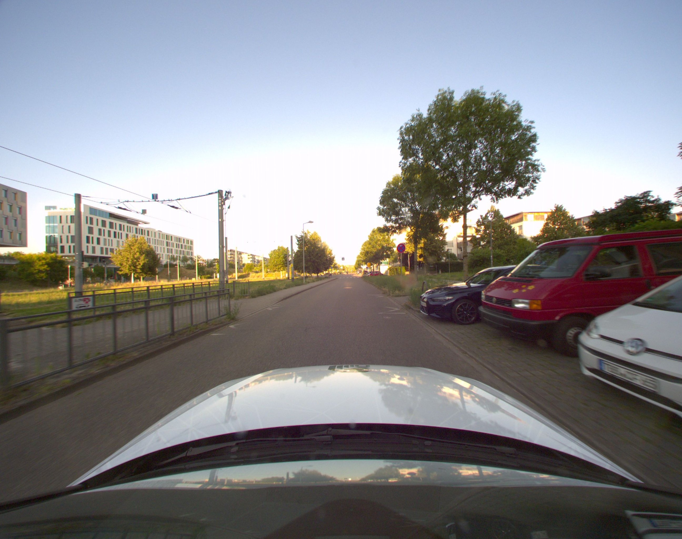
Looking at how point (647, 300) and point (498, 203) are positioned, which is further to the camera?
point (498, 203)

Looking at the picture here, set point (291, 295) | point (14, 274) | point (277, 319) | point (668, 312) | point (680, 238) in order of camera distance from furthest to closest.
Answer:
point (14, 274)
point (291, 295)
point (277, 319)
point (680, 238)
point (668, 312)

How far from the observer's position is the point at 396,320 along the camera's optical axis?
24.9ft

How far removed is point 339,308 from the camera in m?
10.1

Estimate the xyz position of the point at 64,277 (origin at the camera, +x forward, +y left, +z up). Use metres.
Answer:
(50.26, 55.51, -1.90)

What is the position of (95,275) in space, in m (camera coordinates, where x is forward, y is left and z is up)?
(59.77, 58.72, -1.69)

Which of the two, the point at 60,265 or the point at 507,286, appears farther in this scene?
the point at 60,265

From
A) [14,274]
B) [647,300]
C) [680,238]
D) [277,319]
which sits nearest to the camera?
[647,300]

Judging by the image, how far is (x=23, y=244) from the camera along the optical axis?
7450 centimetres

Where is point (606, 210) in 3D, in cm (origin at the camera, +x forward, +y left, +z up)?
(1599, -1631, 358)

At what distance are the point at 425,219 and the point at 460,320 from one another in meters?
11.7

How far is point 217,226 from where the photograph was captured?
14848 mm

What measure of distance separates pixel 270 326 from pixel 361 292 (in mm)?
10839

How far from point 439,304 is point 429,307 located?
476 mm

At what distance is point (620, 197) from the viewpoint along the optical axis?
594 inches

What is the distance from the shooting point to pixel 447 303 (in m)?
6.74

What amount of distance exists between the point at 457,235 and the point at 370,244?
101 feet

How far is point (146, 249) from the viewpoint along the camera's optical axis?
54.9 metres

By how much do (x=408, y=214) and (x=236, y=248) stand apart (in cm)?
3521

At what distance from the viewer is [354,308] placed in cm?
1028

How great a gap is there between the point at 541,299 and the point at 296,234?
140ft

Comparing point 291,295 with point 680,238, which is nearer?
point 680,238

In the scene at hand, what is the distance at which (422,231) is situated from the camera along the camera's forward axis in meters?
16.7
